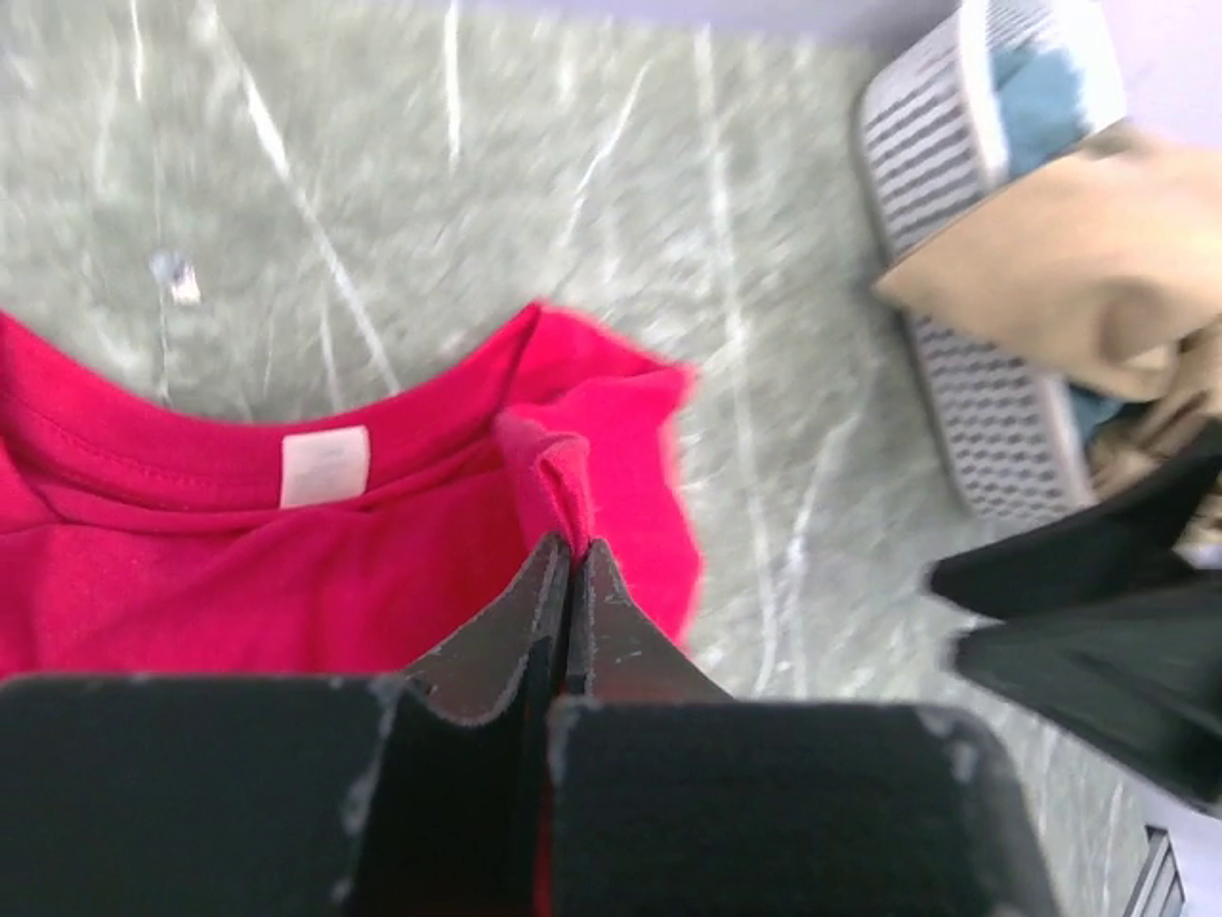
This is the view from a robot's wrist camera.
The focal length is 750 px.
**Question:** Is the width of the white label small enough for fingers that open to 0.6 in?
**Answer:** No.

**Question:** i want the white label at (325, 469) where the red cloth at (155, 554) is. how far left/right, up/down and forward/back in camera terms? (in inches) Positive means right and up and forward.
**Answer:** -1.4, -0.9, -1.1

